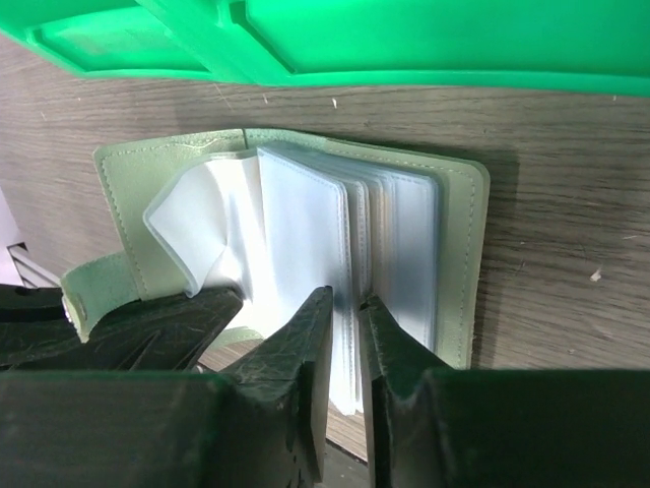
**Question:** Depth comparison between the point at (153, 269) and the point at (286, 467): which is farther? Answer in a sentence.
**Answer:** I'd go with the point at (153, 269).

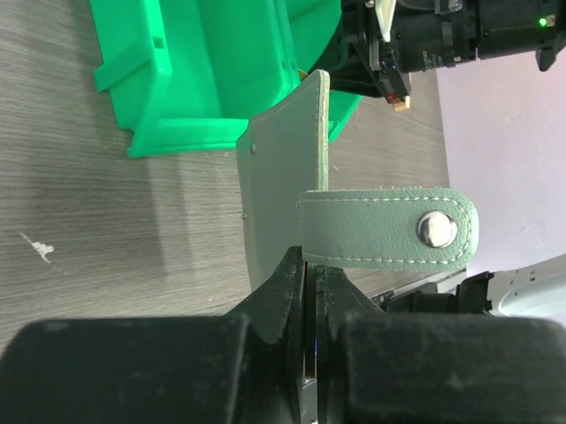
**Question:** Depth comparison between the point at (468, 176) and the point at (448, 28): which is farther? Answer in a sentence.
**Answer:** I'd go with the point at (468, 176).

